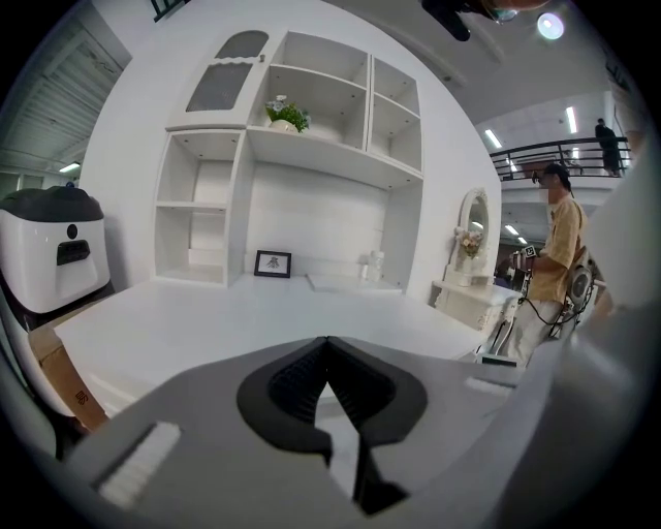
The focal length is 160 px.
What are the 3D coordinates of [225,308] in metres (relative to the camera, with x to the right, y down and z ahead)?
(-0.248, 0.111, 0.330)

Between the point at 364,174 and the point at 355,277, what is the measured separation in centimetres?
49.7

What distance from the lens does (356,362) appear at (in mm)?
76

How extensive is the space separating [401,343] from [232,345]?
0.324 meters

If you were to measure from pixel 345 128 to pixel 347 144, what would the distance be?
0.131 m

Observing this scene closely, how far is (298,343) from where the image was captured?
0.095m

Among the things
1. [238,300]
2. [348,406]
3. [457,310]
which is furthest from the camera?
[457,310]

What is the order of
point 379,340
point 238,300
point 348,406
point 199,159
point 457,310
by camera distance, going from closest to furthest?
point 348,406
point 379,340
point 238,300
point 199,159
point 457,310

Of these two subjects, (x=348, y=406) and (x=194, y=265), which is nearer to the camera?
(x=348, y=406)

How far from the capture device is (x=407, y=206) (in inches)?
25.67

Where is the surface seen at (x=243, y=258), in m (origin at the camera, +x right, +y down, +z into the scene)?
(-0.360, -0.016, 0.613)

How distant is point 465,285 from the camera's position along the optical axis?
36.90 inches

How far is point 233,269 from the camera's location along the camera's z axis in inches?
19.54

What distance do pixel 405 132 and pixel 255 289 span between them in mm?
985

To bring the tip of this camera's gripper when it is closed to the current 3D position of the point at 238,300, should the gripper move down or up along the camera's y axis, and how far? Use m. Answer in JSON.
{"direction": "down", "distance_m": 0.049}

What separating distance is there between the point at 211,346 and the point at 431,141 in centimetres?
147.5

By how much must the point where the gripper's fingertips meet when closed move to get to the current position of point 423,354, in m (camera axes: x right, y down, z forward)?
(0.180, 0.128, 0.142)

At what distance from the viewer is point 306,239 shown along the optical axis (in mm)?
719

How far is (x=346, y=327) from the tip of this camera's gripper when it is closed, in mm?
251

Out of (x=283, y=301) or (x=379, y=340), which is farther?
(x=283, y=301)

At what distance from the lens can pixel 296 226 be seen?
2.285ft

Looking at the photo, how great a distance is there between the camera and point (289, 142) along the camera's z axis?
0.436m

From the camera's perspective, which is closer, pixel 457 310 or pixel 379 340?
pixel 379 340

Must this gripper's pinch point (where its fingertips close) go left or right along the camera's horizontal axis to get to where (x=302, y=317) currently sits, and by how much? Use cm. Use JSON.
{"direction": "left", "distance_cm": 7.0}

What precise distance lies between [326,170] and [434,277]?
1.028 metres

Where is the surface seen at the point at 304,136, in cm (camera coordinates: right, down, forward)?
(-7.5, -39.0, 40.4)

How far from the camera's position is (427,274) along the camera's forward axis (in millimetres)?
995
